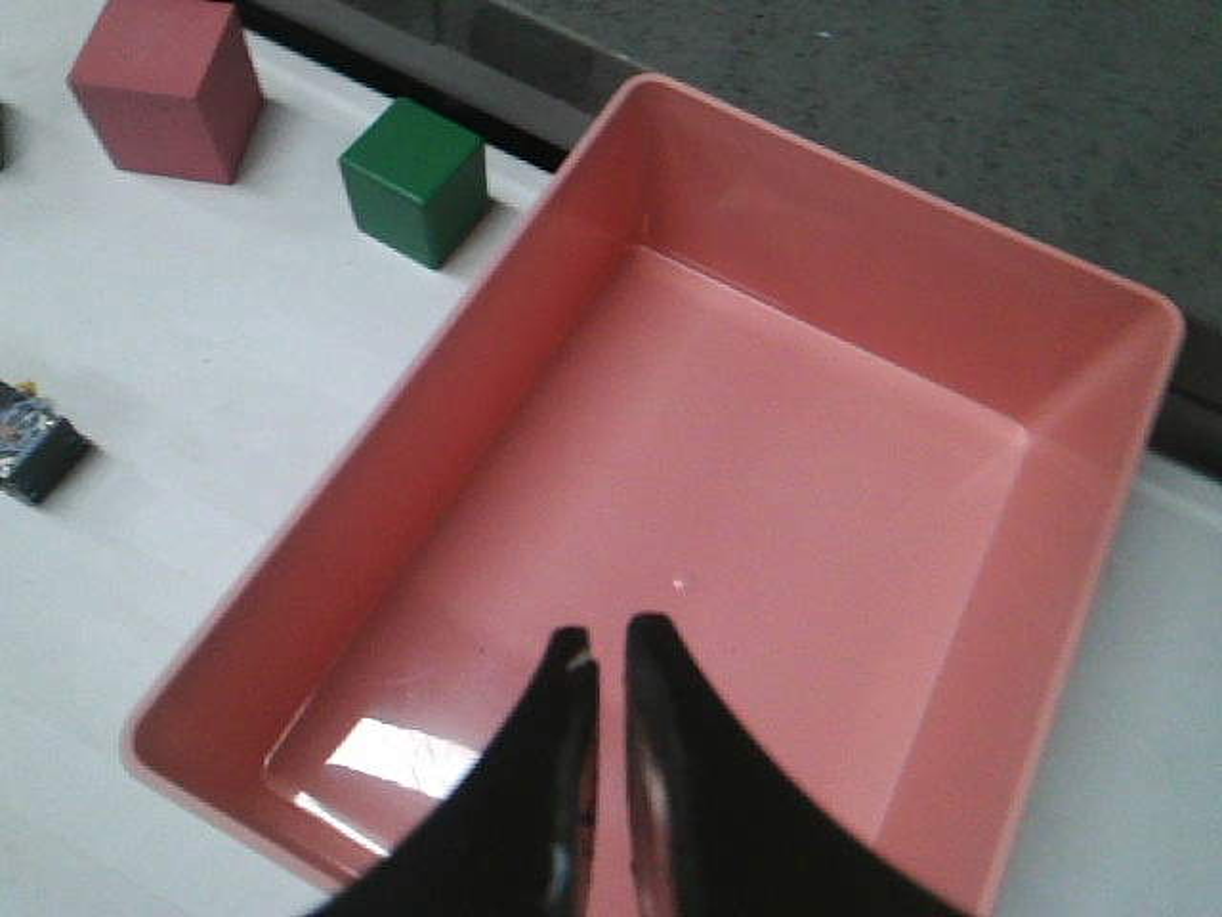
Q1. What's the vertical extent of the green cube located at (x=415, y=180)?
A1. In this pose, the height of the green cube located at (x=415, y=180) is 4.9 cm.

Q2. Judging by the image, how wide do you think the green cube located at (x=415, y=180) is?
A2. The true width of the green cube located at (x=415, y=180) is 6.5 cm.

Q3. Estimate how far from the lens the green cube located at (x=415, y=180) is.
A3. Seen from the camera, the green cube located at (x=415, y=180) lies at a depth of 42.0 cm.

